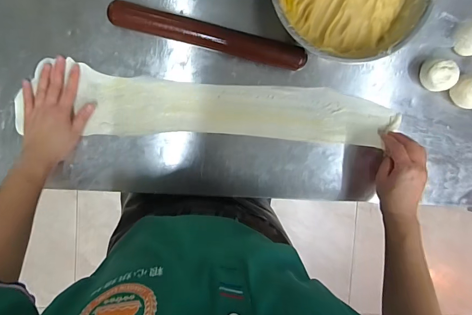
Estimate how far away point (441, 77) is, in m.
0.549
